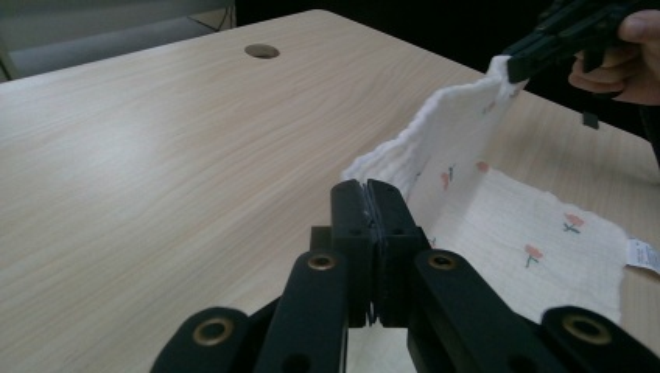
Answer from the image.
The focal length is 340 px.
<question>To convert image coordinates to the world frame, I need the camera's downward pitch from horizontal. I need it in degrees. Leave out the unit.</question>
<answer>43</answer>
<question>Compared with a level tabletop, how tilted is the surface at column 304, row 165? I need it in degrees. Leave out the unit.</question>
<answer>0</answer>
